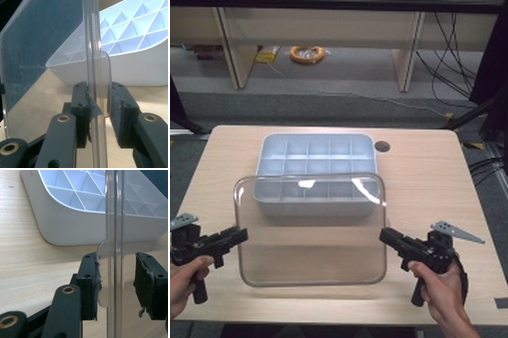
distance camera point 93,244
27.0 cm.
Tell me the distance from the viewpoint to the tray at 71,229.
21.5 cm.
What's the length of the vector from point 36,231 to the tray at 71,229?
6.5 cm.
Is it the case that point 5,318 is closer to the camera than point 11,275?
Yes.
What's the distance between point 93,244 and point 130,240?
15.2 cm.
